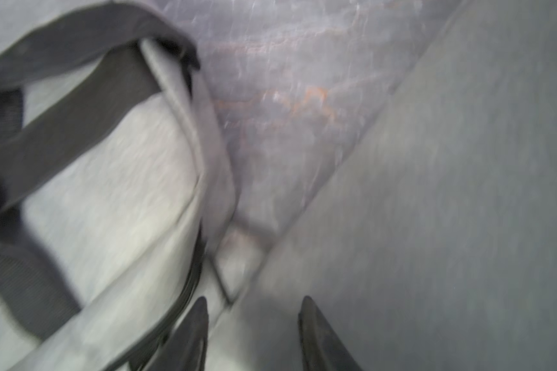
wrist camera vertical offset from the gripper's centerline to the bag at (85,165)
I need it in centimetres. Round it. Count up as positive.
Answer: +5
From the jaws, how far left or right is the bag in centimetres? Round it. Use signs: + is right.
Answer: -8
How far is the bag in front of your fingers, counting only the direction they point in centimetres? Round it.
Answer: 4
